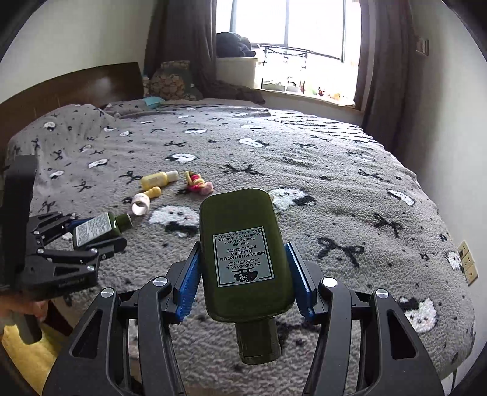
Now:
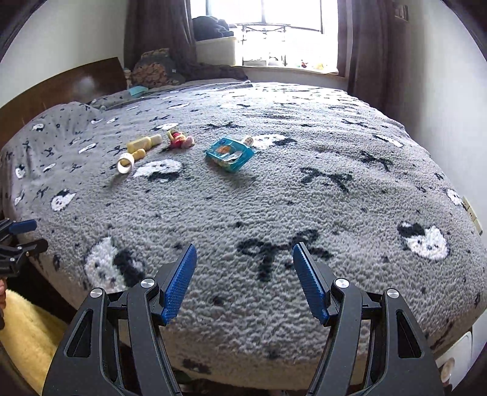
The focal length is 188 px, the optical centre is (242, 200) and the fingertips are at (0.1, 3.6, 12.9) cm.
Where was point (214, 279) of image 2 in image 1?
[236, 352]
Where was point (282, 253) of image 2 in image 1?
[295, 332]
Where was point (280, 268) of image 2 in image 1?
[291, 345]
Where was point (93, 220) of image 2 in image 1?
[108, 268]
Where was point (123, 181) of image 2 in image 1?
[138, 226]
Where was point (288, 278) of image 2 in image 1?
[297, 354]
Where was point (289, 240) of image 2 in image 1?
[301, 321]
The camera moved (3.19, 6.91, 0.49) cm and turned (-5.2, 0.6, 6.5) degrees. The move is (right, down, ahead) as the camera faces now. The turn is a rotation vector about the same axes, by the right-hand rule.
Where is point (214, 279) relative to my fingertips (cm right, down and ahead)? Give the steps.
Same point in image 1: (236, 352)
Lens distortion: too large to triangulate
Depth ≈ 15.0 cm
Right of the camera ≈ -2.4 cm
Down from the camera ≈ 6.8 cm
Offset = (right, down, depth) - fingertips = (-2.4, 6.8, 15.0) - (0.1, 3.6, 12.9) = (-2.5, 3.2, 2.1) cm
Between the fingers? no
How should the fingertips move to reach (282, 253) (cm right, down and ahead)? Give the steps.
Same point in image 1: (295, 332)
Lens distortion: too large to triangulate
Depth ≈ 16.3 cm
Right of the camera ≈ 3.6 cm
Down from the camera ≈ 4.9 cm
Offset = (right, down, depth) - fingertips = (3.6, 4.9, 16.3) - (0.1, 3.6, 12.9) = (3.5, 1.3, 3.4) cm
Between the fingers? no
